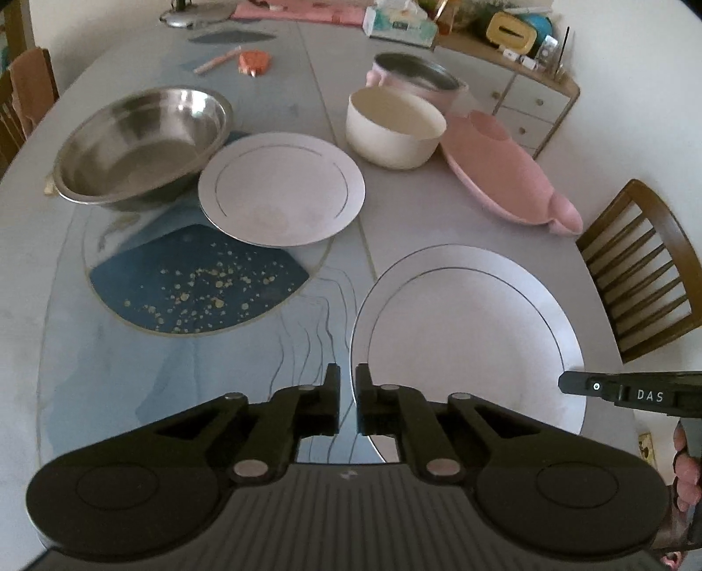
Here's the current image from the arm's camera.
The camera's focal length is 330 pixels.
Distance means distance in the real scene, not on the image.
Determine the distance from pixel x=573, y=124 to pixel x=620, y=370.
=> 1.031 m
Estimate the camera's range to pixel x=347, y=332.
=> 0.248 m
Distance of pixel x=347, y=332 relative to pixel x=585, y=182?
=> 1.127 m
Tell me how far it is between pixel x=142, y=411 and pixel x=252, y=78.
=> 0.469 m
camera to pixel x=573, y=124 distance pls
=> 0.863 m
Distance from camera: which is greater, pixel x=620, y=370 or pixel x=585, y=182?
=> pixel x=585, y=182
Pixel x=252, y=78 or pixel x=142, y=411: which one is farther away from the camera?
=> pixel x=252, y=78
